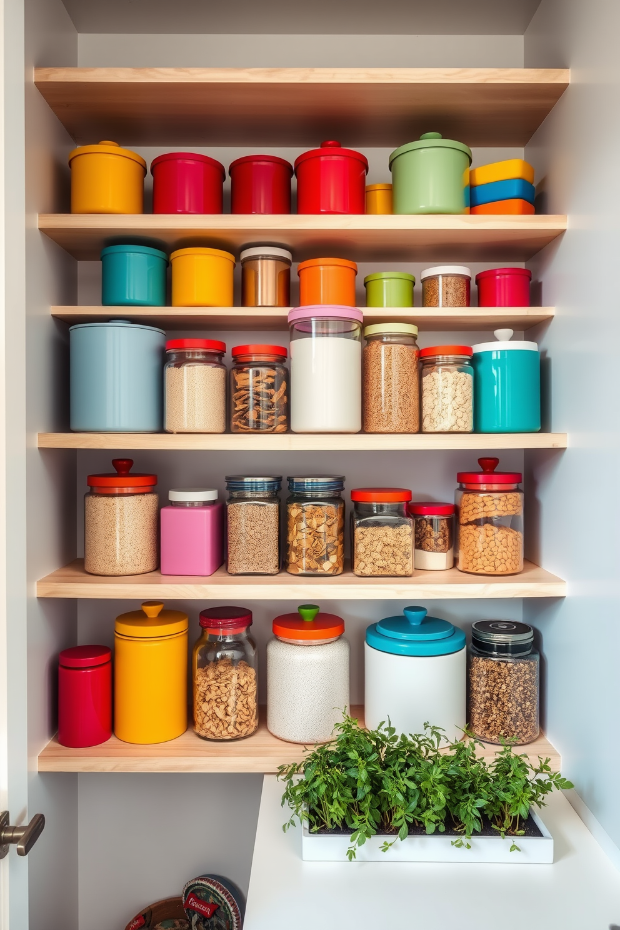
camera depth of the large glass jar of nuts at (x=225, y=675) = 121 cm
the white rectangular planter camera range = 103 cm
the white speckled jar at (x=306, y=676) distance from the white rectangular planter at (x=433, y=847) = 29 cm
the yellow canister at (x=150, y=674) depth (from camera) = 122 cm
3D distance between the white jar with teal lid at (x=415, y=674) and the yellow canister at (x=150, y=674) = 40 cm
distance camera to the white jar with teal lid at (x=415, y=674) = 119 cm
the white speckled jar at (x=306, y=676) camera depth = 120 cm
pixel (x=146, y=356) z-depth = 122 cm
